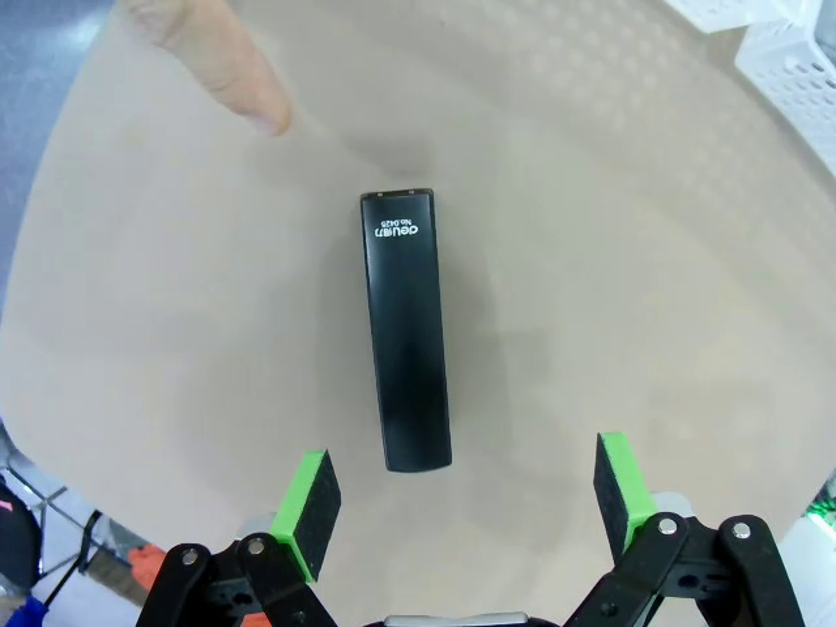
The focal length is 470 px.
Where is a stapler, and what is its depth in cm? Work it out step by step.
Location: (405, 327)
Edges: (396, 191), (416, 472)
Size in the image = √((416 - 396)² + (472 - 191)²) = 282 px
Physical size ≈ 11.2 cm
Depth = focal length · physical size / size in the image = 470 · 11.2 / 282 = 18.7 cm
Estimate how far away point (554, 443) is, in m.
0.248
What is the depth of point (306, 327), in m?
0.226
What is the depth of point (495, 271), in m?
0.222
